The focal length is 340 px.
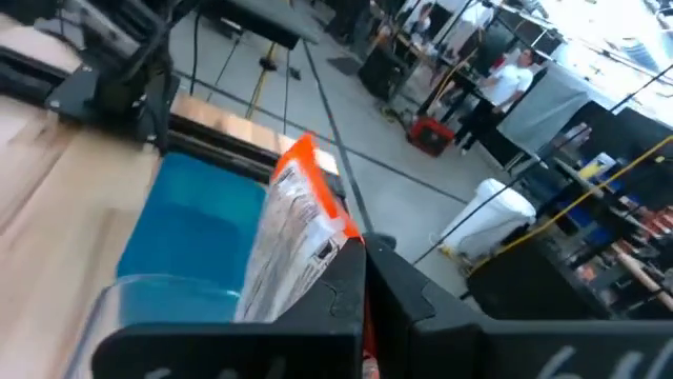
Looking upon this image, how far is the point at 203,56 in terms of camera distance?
274.7cm

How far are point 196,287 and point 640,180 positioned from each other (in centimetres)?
346.0

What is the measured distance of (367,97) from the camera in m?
4.438

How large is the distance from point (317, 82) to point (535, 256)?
2.814 m

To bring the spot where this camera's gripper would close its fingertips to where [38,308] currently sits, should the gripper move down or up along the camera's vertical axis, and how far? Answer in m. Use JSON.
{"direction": "down", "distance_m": 0.075}

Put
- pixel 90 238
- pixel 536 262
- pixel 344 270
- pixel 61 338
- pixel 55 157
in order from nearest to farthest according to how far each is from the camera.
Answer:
pixel 344 270
pixel 61 338
pixel 90 238
pixel 55 157
pixel 536 262

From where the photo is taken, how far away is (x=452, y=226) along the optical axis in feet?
8.770

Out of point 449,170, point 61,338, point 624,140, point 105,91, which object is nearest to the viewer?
point 61,338

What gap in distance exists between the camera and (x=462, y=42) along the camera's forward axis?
402.8 cm

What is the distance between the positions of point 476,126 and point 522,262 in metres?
3.048

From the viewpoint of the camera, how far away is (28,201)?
327 millimetres

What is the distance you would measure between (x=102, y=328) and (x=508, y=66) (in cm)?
473.8

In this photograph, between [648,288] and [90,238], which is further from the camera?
[648,288]

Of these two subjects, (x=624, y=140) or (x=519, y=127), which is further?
(x=519, y=127)

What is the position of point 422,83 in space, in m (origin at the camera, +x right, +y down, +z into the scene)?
(1.139, -1.417, 4.460)

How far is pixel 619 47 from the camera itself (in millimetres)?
3933

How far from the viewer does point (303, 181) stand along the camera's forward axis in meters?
0.140

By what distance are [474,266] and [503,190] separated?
65.1 cm

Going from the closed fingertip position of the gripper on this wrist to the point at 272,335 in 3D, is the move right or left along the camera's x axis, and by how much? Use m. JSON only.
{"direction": "left", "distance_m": 0.017}

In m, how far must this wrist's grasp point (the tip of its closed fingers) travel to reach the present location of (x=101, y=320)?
0.194

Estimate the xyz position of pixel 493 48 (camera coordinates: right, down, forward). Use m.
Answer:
(1.857, -1.674, 3.969)

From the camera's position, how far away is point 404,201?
2823 mm

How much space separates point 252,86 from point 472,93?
9.131ft

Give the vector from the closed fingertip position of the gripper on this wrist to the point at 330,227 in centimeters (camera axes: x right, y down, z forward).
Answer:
(-1.2, -0.6, 0.6)

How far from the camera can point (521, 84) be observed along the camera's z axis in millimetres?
4179

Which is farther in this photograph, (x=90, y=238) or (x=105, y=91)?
(x=105, y=91)

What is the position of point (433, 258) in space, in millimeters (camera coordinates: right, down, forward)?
(701, 473, 2427)
